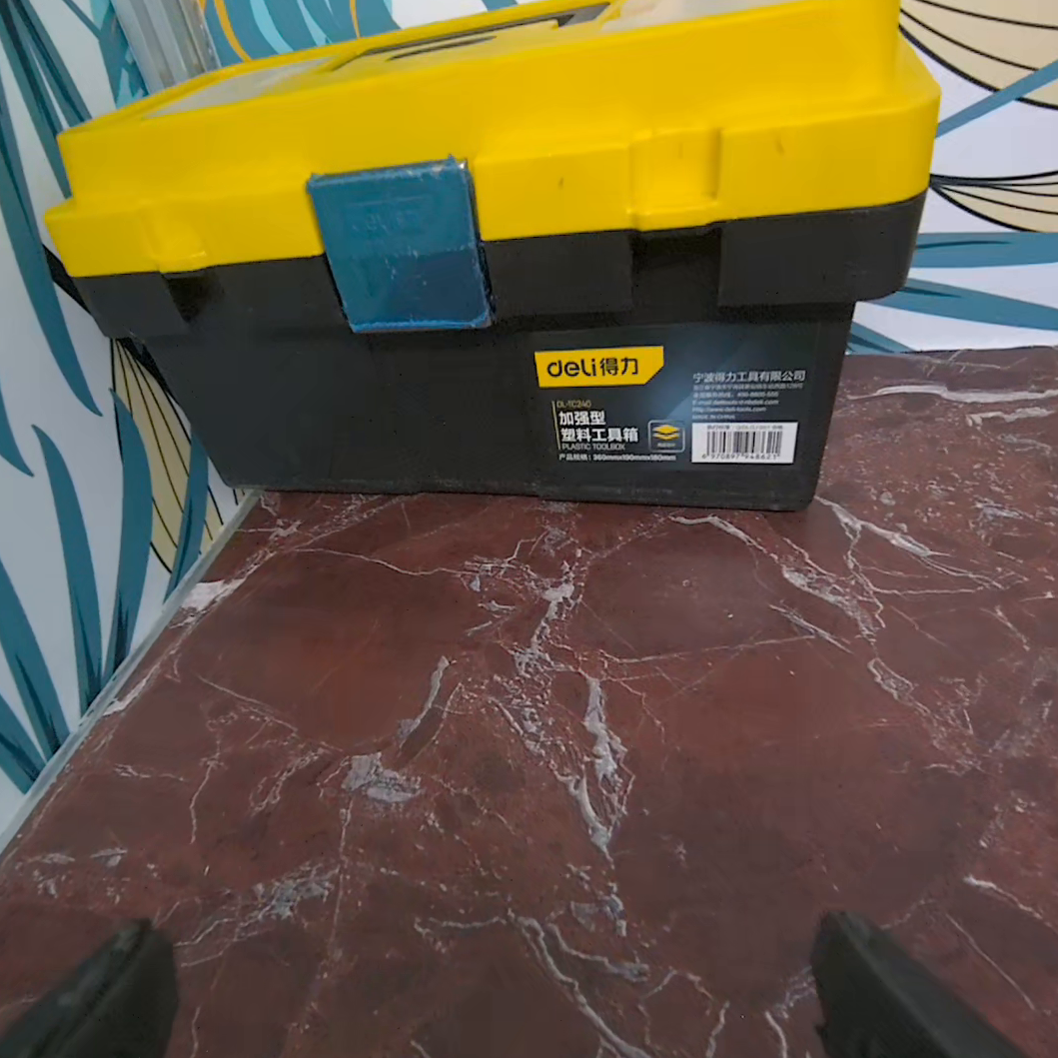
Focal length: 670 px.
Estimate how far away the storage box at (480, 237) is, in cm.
26.6
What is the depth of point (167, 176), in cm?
27.9
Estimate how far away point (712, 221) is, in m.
0.223
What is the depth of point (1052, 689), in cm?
23.0
